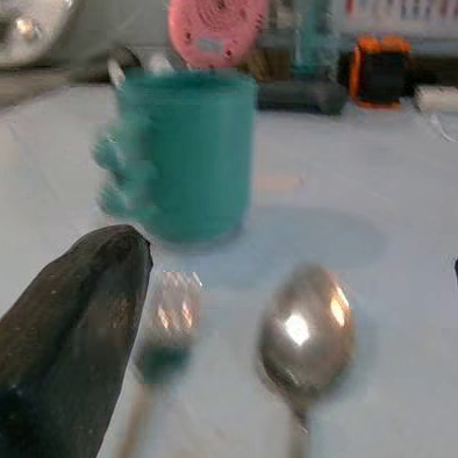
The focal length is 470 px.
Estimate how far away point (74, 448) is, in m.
0.067
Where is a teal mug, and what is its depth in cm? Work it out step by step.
Position in the image: (174, 154)
Opposite edges: (94, 151), (250, 161)
Apparent span = sqrt((250 - 94)^2 + (161 - 151)^2) = 156 px
Physical span: about 8.3 cm
Depth = focal length * physical span / apparent span = 470 * 8.3 / 156 = 25.0 cm
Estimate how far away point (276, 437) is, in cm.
16.7
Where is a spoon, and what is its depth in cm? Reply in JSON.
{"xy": [306, 345], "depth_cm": 18.6}
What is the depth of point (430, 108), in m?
0.602
